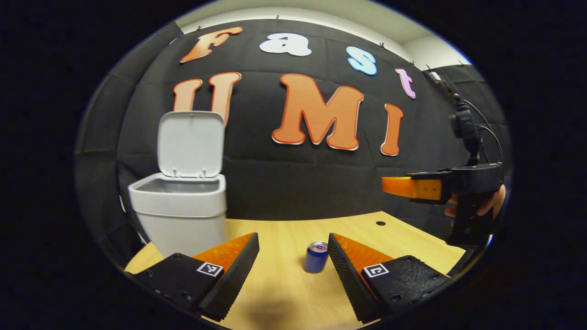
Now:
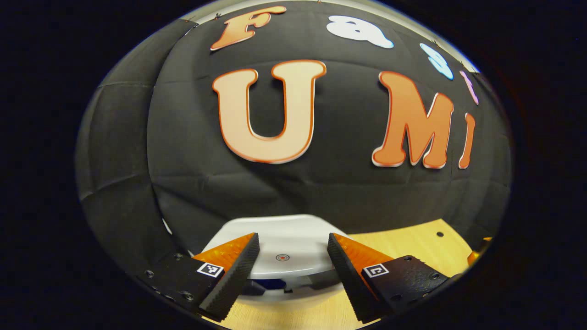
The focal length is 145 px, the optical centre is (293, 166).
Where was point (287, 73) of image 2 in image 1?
[217, 81]
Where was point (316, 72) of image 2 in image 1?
[234, 79]
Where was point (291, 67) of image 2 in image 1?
[221, 77]
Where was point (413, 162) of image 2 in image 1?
[315, 142]
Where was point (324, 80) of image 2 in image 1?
[240, 84]
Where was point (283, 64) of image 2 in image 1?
[217, 75]
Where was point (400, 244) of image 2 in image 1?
[329, 229]
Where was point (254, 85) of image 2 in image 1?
[199, 89]
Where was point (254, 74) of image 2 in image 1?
[200, 82]
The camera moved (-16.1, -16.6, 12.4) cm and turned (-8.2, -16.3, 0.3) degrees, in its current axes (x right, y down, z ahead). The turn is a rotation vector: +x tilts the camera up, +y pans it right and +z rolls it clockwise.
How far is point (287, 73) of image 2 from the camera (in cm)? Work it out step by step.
In image 1: (217, 81)
Lens distortion: too large to triangulate
Estimated depth ≈ 30.4 cm
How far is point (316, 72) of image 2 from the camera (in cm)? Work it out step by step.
In image 1: (234, 79)
Lens distortion: too large to triangulate
Estimated depth ≈ 28.8 cm
